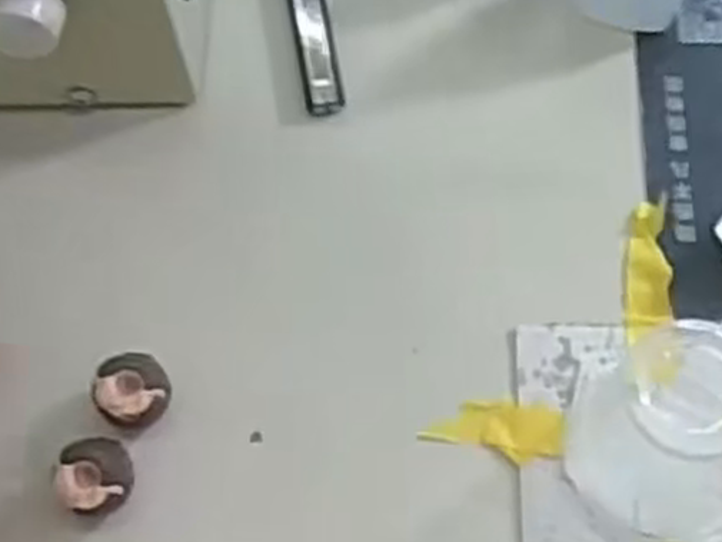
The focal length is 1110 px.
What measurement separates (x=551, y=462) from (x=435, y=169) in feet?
0.397

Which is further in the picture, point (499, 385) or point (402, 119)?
point (402, 119)

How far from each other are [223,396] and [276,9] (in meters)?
0.163

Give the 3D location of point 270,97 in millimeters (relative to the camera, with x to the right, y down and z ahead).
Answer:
(-35, -67, 430)

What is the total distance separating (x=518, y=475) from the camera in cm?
35.7

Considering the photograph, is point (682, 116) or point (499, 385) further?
point (682, 116)

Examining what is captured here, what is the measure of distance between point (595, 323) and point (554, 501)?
0.064 meters

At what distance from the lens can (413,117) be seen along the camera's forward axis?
42.7 centimetres

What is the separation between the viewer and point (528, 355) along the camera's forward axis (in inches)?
14.80

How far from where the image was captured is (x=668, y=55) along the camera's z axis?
0.428 m

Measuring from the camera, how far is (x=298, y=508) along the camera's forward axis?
0.360 m

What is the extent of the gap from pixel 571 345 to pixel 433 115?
0.109 meters

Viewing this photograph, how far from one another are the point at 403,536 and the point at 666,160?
168 millimetres

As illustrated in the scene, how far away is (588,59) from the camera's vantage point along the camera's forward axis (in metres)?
0.432

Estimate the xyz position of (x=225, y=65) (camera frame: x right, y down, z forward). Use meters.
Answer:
(-0.054, -0.082, 0.437)

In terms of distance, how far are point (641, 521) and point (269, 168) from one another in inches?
7.27

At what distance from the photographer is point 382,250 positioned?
401 mm

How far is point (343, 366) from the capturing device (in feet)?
1.251

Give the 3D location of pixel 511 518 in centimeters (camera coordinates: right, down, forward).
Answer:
(4.8, 7.8, 35.3)

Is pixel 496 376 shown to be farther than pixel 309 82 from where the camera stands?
No

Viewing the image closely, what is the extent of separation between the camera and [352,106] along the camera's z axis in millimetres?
428
